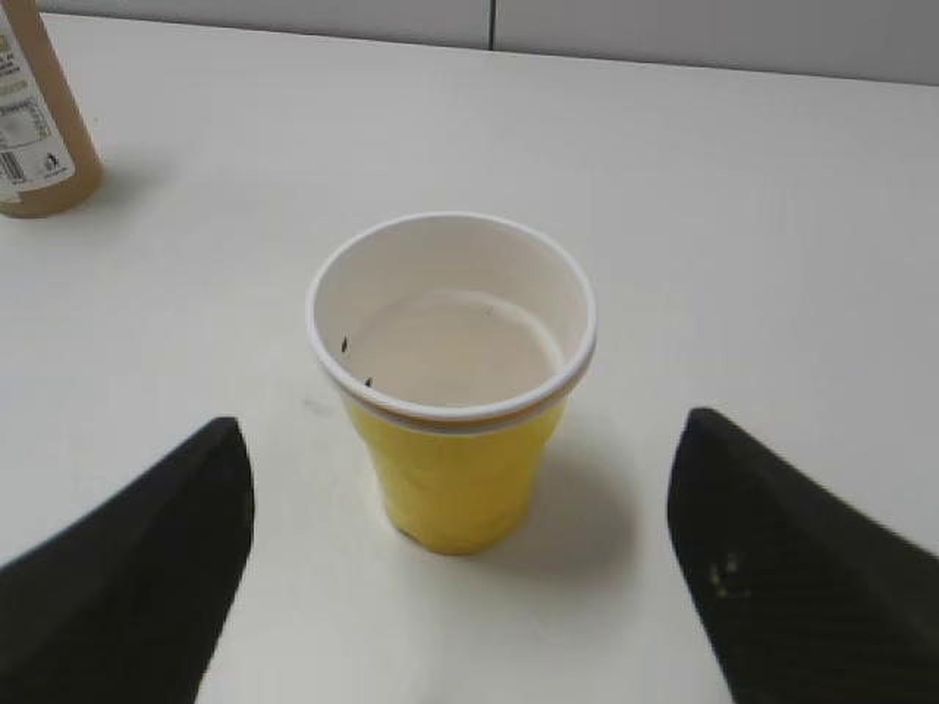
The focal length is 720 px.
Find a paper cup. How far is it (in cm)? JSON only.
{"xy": [451, 321], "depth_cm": 20.5}
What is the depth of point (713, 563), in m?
0.11
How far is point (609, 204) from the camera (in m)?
0.33
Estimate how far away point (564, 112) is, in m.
0.39
